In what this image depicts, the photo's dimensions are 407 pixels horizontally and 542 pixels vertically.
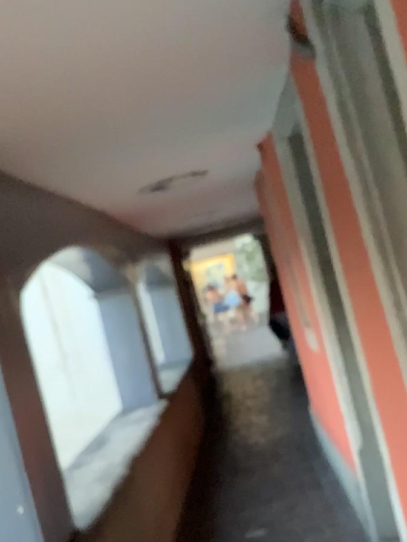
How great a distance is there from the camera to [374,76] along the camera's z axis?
2079mm

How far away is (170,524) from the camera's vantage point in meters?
4.87

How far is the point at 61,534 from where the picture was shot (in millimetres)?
3322

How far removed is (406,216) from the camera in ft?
7.20

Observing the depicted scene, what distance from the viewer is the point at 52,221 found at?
4.46 meters

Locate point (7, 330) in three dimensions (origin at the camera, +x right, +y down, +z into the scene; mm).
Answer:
(-619, 189, 3144)

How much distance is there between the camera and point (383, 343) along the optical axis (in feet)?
8.46

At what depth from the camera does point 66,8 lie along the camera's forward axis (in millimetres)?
2078

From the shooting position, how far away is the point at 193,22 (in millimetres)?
2435

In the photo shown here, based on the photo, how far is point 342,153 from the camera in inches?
99.0

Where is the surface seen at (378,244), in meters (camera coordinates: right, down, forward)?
(0.44, -0.07, 2.44)

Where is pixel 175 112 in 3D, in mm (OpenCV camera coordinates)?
(-95, -539, 3458)
